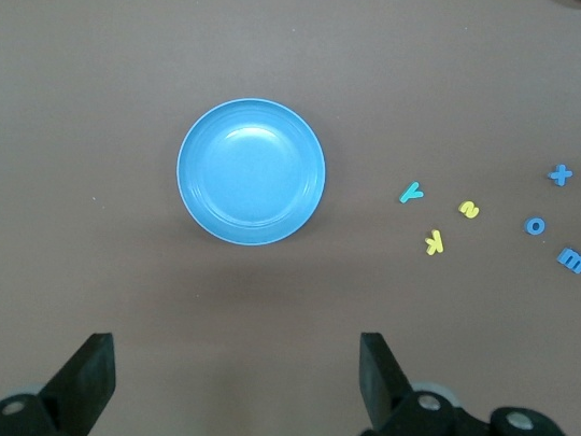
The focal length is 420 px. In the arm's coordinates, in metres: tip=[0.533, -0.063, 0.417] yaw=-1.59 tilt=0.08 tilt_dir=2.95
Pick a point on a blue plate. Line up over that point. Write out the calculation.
Blue plate: pixel (251, 171)
Spot straight below the gripper: (261, 177)
Offset right in the picture ~ -0.014 m
Offset up in the picture ~ 0.008 m
Picture right, in the arm's axes = (cos(yaw), sin(yaw)) = (cos(-1.59), sin(-1.59)) = (-0.019, -1.000)
Picture up, in the arm's axes = (-sin(yaw), cos(yaw)) = (1.000, -0.019)
Move = offset right * picture right + offset up * picture up = -0.014 * (-0.019, -1.000) + 0.008 * (1.000, -0.019) = (0.008, 0.014) m
Target = tip + move = (0.533, -0.063) + (0.008, 0.014) = (0.541, -0.049) m
Length of the move = sqrt(0.008**2 + 0.014**2) = 0.016 m
Lined up already (within 0.02 m)? 0.016 < 0.02, so yes
